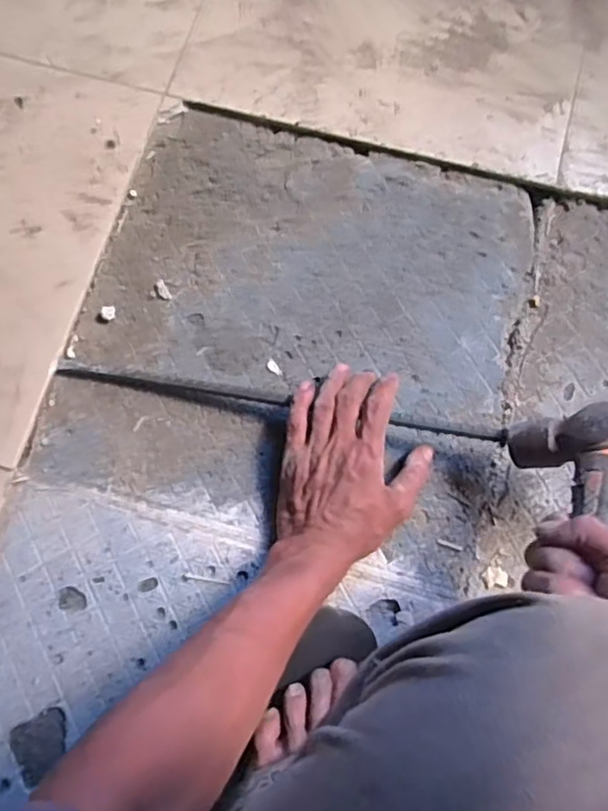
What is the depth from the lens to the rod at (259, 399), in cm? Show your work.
Edge pixels: (56, 368), (505, 435)
True size across the line of sight ≈ 39.0 cm
Size in the image = √((505 − 56)² + (435 − 368)²) = 454 px
Focal length ≈ 640 px
Depth = focal length × true size ÷ size in the image = 640 × 39.0 ÷ 454 = 55.0 cm
